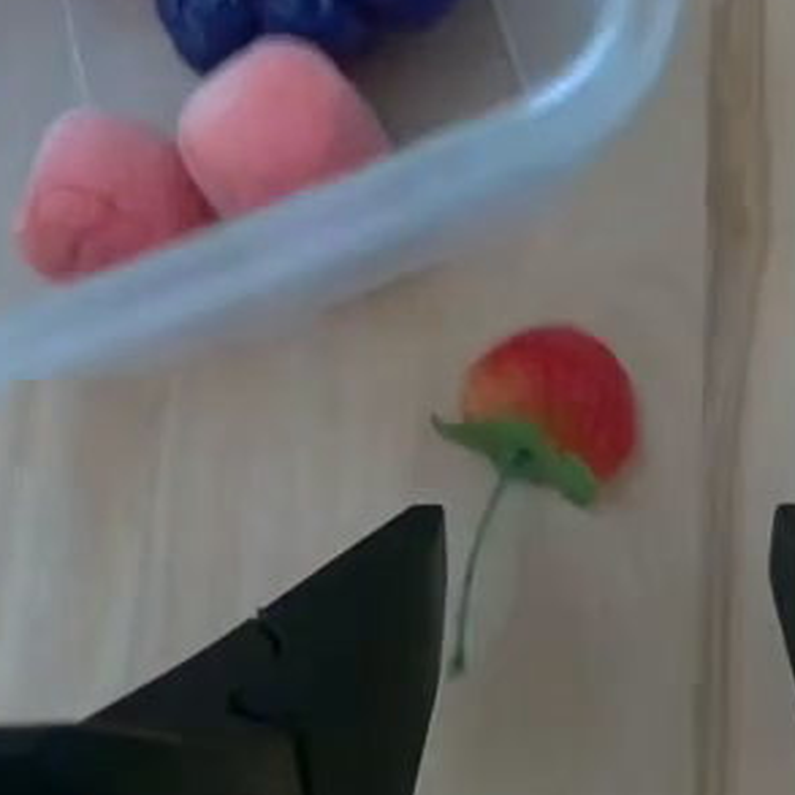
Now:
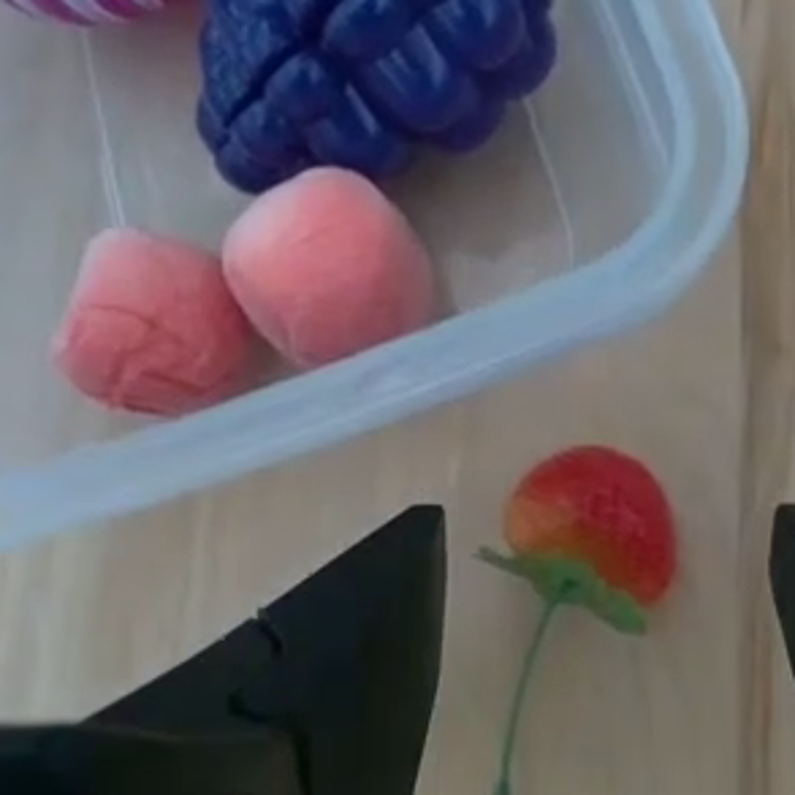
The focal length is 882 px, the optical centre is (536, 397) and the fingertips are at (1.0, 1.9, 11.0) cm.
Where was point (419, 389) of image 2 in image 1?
[363, 232]
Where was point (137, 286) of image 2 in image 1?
[92, 164]
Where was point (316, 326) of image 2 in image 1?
[267, 194]
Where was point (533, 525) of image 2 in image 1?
[489, 398]
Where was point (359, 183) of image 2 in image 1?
[311, 51]
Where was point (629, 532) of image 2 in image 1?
[587, 404]
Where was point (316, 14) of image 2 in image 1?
out of view
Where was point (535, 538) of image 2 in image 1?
[491, 410]
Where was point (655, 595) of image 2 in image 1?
[612, 467]
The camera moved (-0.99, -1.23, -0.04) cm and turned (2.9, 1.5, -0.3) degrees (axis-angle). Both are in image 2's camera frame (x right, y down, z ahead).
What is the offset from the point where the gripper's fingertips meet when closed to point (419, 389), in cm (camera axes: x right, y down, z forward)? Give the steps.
Same point in image 1: (363, 232)
Lens distortion: small
Without the rotation = (363, 232) rotated by (-2.9, -1.5, 0.3) degrees = (341, 276)
Parallax in y = 276 - 389 = -113 px
Pixels from centre = 276 - 397 = -121 px
Depth = (focal length * move down - pixels from centre * move ahead) / parallax = (882 * (-1.23) - (-121) * (-0.04)) / (-113) = (-1084.86 - 4.84) / (-113) = -1089.7 / (-113) = 9.6 cm
Right of the camera = (x - centre x) * depth / focal length = (419 - 536) * 9.6 / 882 = -1.3 cm
Down from the camera = (y - centre y) * depth / focal length = (389 - 397) * 9.6 / 882 = -0.1 cm
From the fingertips = (right, down, depth) - fingertips = (-1.3, -0.1, 9.6) - (1.0, 1.9, 11.0) = (-2.3, -2.0, -1.4) cm
Is that point where the fingertips would close? no
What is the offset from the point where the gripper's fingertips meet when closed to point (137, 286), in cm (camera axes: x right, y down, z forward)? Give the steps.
Same point in image 1: (92, 164)
Lens distortion: small
Without the rotation = (92, 164) rotated by (-2.9, -1.5, 0.3) degrees = (69, 206)
Parallax in y = 206 - 286 = -80 px
Pixels from centre = 206 - 397 = -191 px
Depth = (focal length * move down - pixels from centre * move ahead) / parallax = (882 * (-1.23) - (-191) * (-0.04)) / (-80) = (-1084.86 - 7.64) / (-80) = -1092.5 / (-80) = 13.7 cm
Right of the camera = (x - centre x) * depth / focal length = (137 - 536) * 13.7 / 882 = -6.2 cm
Down from the camera = (y - centre y) * depth / focal length = (286 - 397) * 13.7 / 882 = -1.7 cm
From the fingertips = (right, down, depth) - fingertips = (-6.2, -1.7, 13.7) - (1.0, 1.9, 11.0) = (-7.2, -3.6, 2.7) cm
Is that point where the fingertips would close? no
